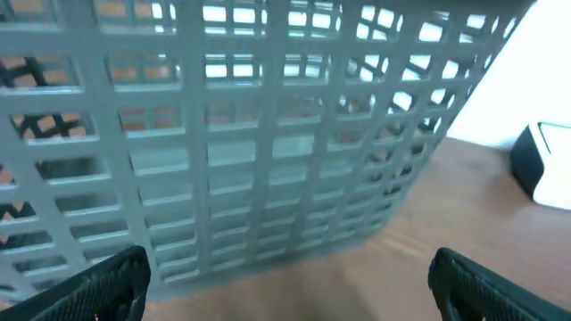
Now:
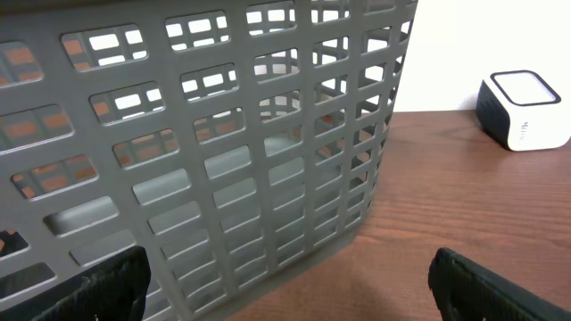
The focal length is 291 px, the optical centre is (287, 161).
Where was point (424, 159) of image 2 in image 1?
[446, 185]
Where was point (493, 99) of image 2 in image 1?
[533, 146]
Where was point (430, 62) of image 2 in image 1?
[479, 93]
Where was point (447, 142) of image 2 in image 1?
[473, 175]
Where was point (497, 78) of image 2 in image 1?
[543, 127]
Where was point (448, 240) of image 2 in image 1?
hidden
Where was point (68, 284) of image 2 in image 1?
on the gripper
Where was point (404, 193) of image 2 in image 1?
[420, 212]
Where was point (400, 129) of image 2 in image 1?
hidden
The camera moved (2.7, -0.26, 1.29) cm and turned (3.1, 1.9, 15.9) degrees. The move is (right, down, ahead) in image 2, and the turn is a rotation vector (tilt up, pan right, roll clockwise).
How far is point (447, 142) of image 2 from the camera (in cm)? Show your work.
Match in image 1: (473, 175)
Lens distortion: small
With the camera's turn undone = (473, 175) rotated by (-3.1, -1.9, -15.9) degrees = (459, 141)
Disparity in x = 459 - 447 = 12 px
Pixels from centre = 459 - 287 = 172 px
Depth = (focal length · move right - pixels from centre · move ahead) / disparity = (291 · 2.7 - 172 · 1.29) / 12 = (785.7 - 221.88) / 12 = 563.82 / 12 = 47.0 cm
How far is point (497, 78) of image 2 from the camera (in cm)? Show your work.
Match in image 1: (543, 127)
Lens distortion: small
With the camera's turn undone = (543, 127) rotated by (-3.1, -1.9, -15.9) degrees = (508, 79)
Disparity in x = 508 - 497 = 11 px
Pixels from centre = 508 - 287 = 221 px
Depth = (focal length · move right - pixels from centre · move ahead) / disparity = (291 · 2.7 - 221 · 1.29) / 11 = (785.7 - 285.09) / 11 = 500.61 / 11 = 45.5 cm
